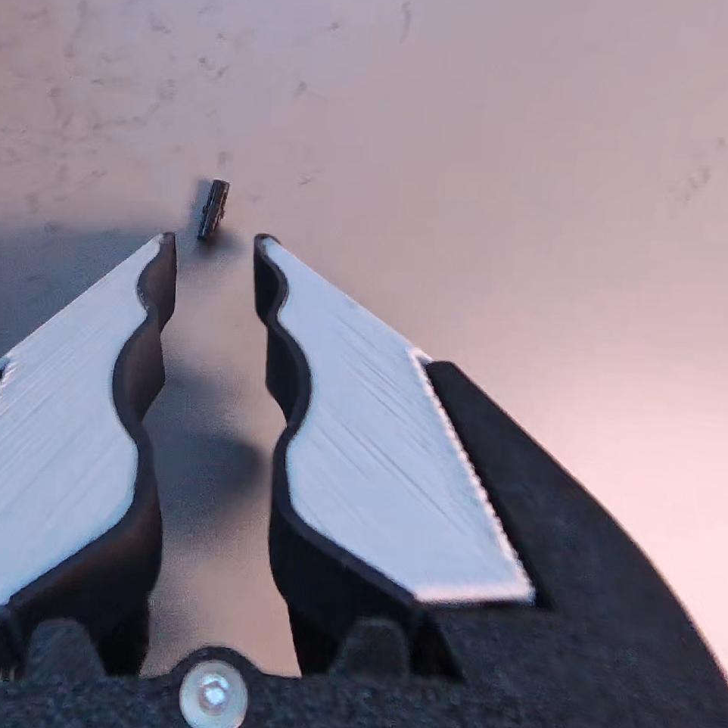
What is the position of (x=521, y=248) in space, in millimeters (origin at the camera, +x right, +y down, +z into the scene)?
(40, -32, 177)

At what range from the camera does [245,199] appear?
0.513ft

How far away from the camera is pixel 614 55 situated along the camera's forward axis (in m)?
0.185

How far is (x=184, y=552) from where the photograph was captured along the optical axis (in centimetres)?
15.2

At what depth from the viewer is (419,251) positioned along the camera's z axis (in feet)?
0.555

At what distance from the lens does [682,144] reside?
7.47 inches

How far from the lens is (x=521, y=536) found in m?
0.078

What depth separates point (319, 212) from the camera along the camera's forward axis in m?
0.162

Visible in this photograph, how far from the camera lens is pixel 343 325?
107mm

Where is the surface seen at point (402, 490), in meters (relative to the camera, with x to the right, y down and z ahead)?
(0.004, 0.015, 0.080)

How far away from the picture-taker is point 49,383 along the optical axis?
0.084 metres

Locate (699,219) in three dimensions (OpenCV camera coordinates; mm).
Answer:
(88, -41, 191)
